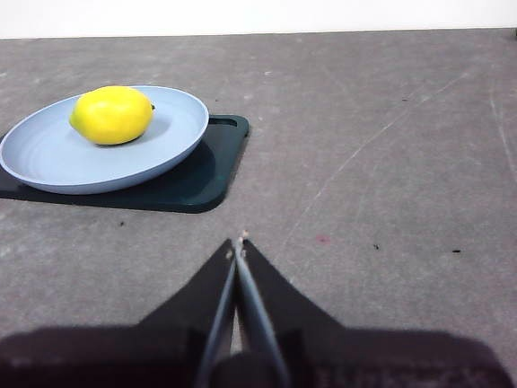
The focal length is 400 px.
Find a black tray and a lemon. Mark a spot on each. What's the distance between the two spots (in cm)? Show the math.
Black tray: pixel (195, 186), depth ≈ 35.0 cm
Lemon: pixel (113, 114), depth ≈ 38.2 cm
Difference in the image plane ≈ 10.4 cm
Depth difference = 38.2 − 35.0 = 3.2 cm
Total distance = √(difference in the image plane² + depth difference²) = √(10.4² + 3.2²) = 10.9 cm
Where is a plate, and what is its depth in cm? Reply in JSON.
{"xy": [43, 152], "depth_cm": 40.7}
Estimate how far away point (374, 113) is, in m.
0.450
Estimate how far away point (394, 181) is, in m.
0.345
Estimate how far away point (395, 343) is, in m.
0.056
